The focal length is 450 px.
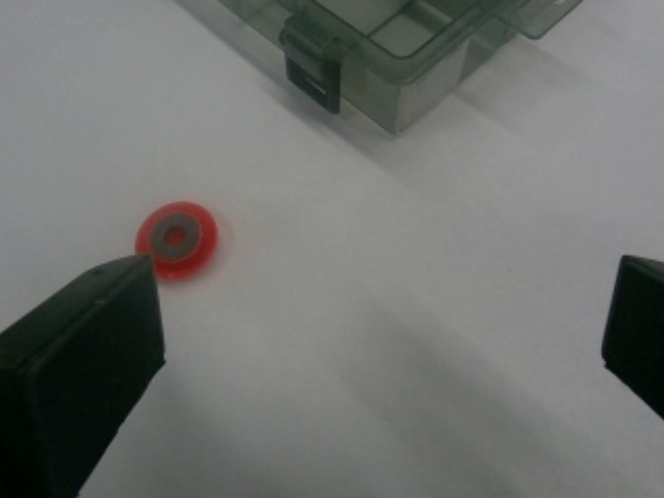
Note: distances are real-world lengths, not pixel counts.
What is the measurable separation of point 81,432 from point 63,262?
12.0 centimetres

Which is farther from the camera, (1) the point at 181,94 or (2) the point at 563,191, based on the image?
(1) the point at 181,94

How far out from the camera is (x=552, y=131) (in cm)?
17.2

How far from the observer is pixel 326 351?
146 millimetres

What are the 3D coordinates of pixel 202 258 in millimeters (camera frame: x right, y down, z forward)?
(-44, 3, 155)

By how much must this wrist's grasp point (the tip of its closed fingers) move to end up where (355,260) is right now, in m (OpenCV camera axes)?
(-0.002, -0.002, 0.045)

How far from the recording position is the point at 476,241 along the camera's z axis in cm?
15.7

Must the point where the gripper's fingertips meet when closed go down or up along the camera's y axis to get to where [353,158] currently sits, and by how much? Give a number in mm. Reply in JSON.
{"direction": "up", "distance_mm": 41}

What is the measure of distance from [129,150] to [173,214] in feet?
0.14

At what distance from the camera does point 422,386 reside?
14.0 cm

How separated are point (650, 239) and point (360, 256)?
0.10 m

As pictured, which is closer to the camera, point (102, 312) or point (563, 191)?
point (102, 312)

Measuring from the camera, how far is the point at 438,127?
6.92 inches

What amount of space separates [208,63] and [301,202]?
0.272 ft

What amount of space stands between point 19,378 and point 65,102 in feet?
0.58

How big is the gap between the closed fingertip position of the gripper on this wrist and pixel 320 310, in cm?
4.4

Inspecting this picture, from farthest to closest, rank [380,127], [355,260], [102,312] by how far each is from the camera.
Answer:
[380,127] → [355,260] → [102,312]

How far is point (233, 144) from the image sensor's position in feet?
0.59

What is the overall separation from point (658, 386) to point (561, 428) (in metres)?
0.06

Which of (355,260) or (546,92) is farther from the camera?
(546,92)

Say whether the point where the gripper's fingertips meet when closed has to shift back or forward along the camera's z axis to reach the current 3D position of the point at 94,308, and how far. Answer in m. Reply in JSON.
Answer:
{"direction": "back", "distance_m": 0.042}

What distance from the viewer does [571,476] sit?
127mm

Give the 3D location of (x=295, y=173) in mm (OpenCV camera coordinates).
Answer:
(-14, -29, 173)

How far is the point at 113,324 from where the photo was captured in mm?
74

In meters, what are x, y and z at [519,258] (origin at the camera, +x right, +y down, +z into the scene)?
(0.064, 0.003, 0.153)

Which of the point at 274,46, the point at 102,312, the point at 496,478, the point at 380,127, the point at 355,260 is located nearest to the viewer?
the point at 102,312

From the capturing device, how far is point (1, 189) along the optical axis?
0.590 feet
